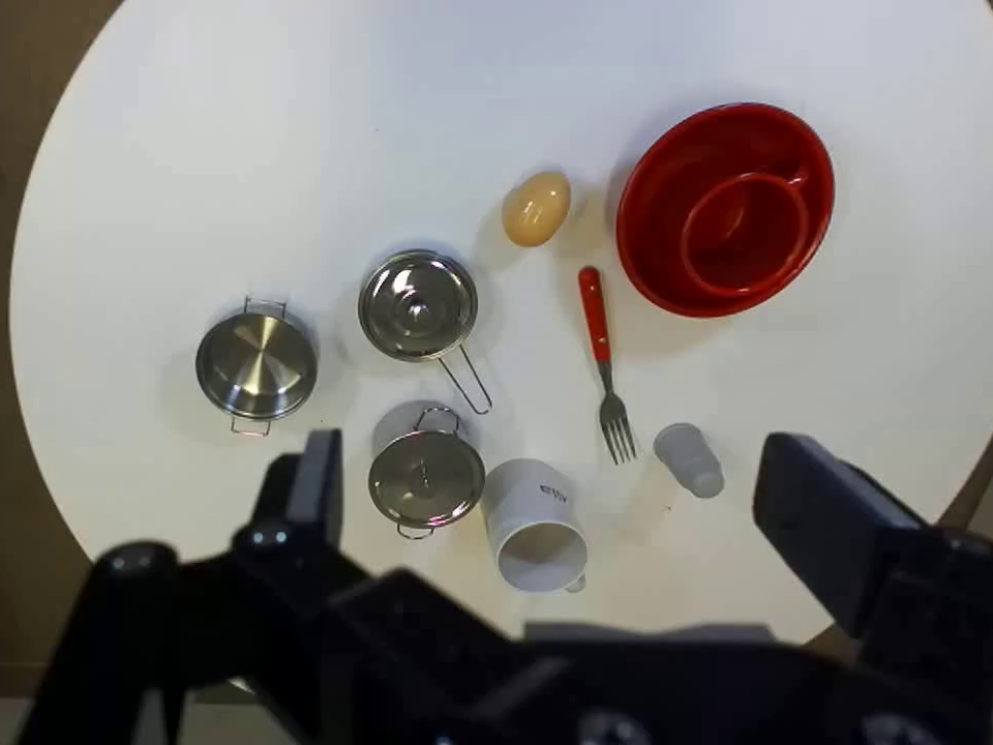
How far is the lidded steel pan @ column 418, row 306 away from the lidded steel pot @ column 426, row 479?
Around 15.2 centimeters.

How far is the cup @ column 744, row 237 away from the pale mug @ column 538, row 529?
Around 31.6 centimeters.

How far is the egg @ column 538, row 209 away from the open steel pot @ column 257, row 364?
Around 26.9 centimeters.

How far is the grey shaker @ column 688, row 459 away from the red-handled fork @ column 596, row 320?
Around 15.6 centimeters.

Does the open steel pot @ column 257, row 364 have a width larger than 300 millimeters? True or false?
False.

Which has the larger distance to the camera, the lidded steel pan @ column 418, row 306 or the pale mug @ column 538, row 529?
The pale mug.

